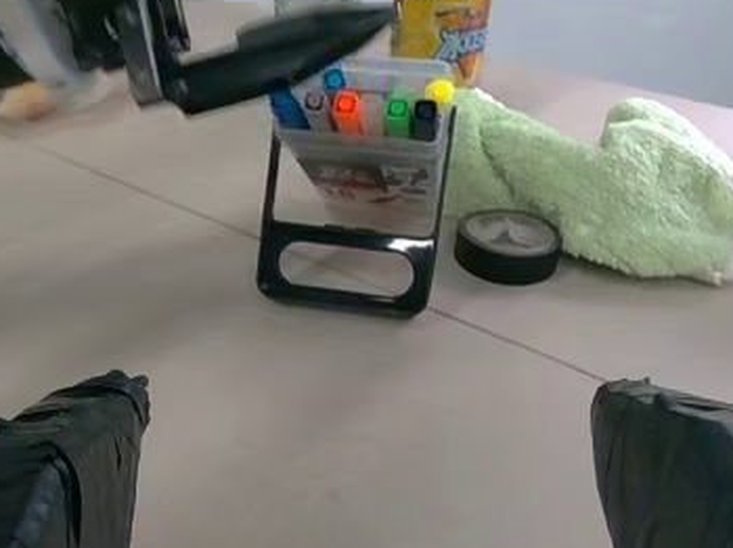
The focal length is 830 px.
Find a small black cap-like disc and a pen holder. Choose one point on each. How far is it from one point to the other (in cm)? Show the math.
Small black cap-like disc: at (507, 245), depth ≈ 37.5 cm
Pen holder: at (352, 193), depth ≈ 38.6 cm
Difference across the image ≈ 7.4 cm
Depth difference = 38.6 - 37.5 = 1.1 cm
Total distance = sqrt(difference across the image^2 + depth difference^2) = sqrt(7.4^2 + 1.1^2) = 7.5 cm
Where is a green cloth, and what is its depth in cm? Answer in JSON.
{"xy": [606, 189], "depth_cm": 37.7}
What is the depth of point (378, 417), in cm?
29.8
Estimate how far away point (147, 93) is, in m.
0.265
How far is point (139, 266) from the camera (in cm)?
38.5
